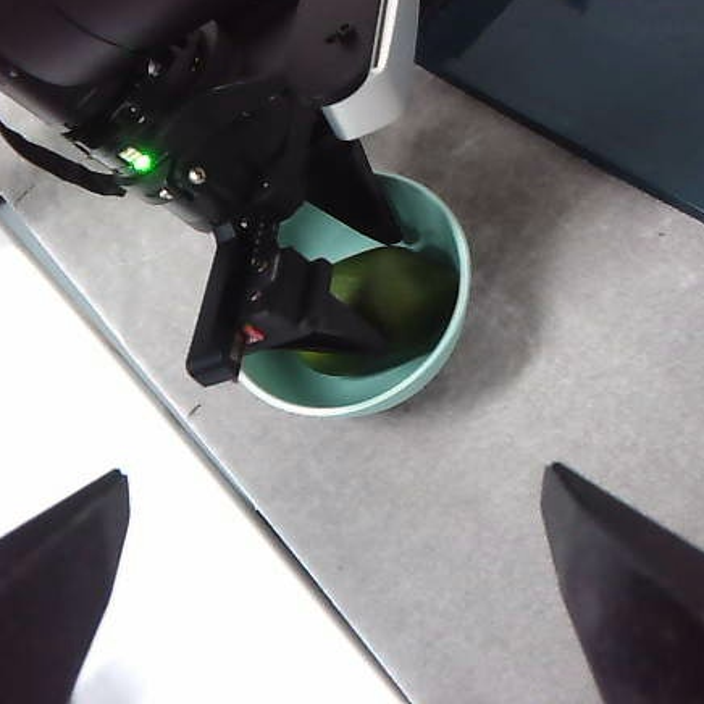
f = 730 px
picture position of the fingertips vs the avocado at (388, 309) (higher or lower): lower
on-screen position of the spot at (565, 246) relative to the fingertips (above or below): above
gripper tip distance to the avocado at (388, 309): 8 inches
